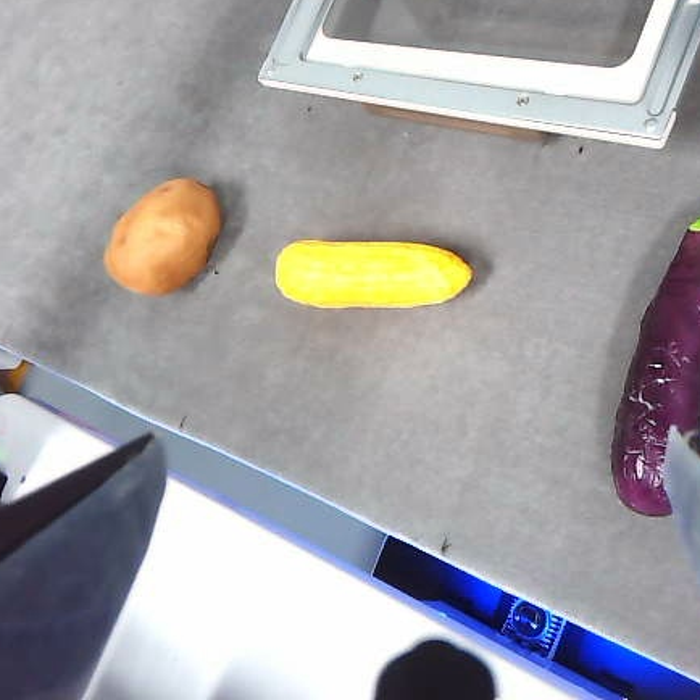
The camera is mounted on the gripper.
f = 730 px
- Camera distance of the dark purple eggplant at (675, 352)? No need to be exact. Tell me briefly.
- 14 in from the camera.
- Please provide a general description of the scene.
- A brown potato, a yellow corn cob and a purple eggplant lie on a grey surface. A pale frame with a panel in its centre stands at the top of the view, and a white area with a blue-lit recess is visible at the bottom. Parts of a gripper appear at the left and right edges.
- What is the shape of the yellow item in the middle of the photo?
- It is elongated and roughly cylindrical, with a tapered right end.
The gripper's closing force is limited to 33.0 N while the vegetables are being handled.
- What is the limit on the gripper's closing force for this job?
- The closing force is limited to 33.0 N.
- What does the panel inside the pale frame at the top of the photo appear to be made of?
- Glass or clear plastic
